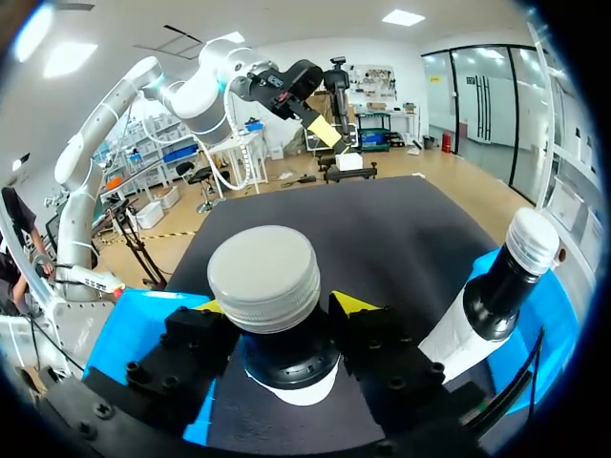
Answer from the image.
(1) is the camera less than 5.2 feet away from the point at (443, 179)
Answer yes or no.
Solution: no
(2) Who's farther from the camera here, the point at (351, 102) or the point at (321, 253)?
Solution: the point at (351, 102)
(3) Which one is farther, camera-wise: the point at (400, 276) or the point at (292, 176)?
Solution: the point at (292, 176)
(4) Would you say the point at (383, 223) is behind the point at (149, 229), depth-wise, from the camera's view? Answer yes or no.
Solution: no
(5) If I drew a straight line from the point at (351, 102) to the point at (443, 179), how long would it be? A rough figure will do.
Solution: 8 feet
(6) Q: distance between the point at (321, 253) and the point at (292, 176)? A rough figure will do.
Solution: 9 feet
